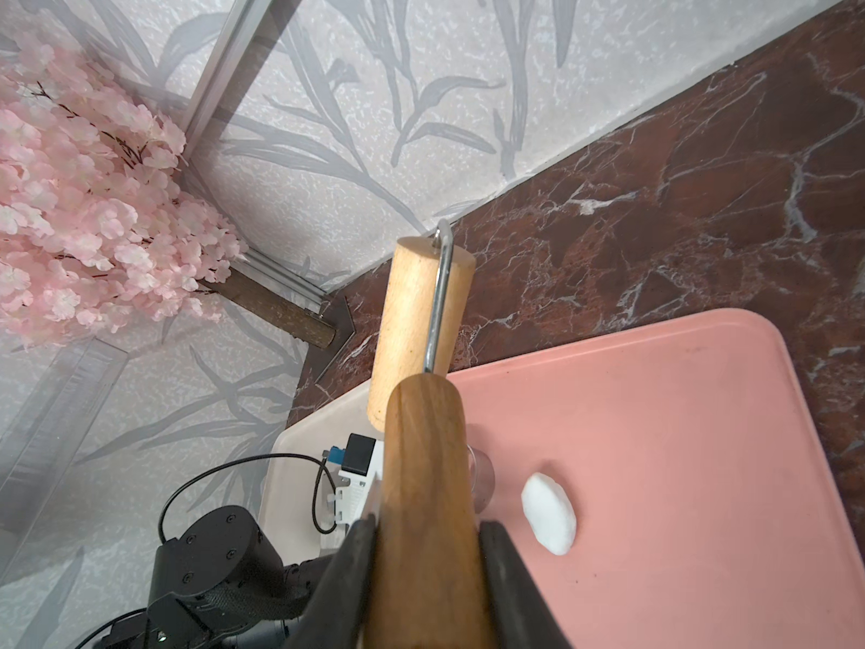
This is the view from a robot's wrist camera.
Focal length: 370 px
Between the dough and the wooden roller at (x=417, y=255), which is at greater depth?
That would be the dough.
So how far away from us is the pink tray in this picture?
Close to 30.5 cm.
I need the width of the dough.
About 3.9 cm across.
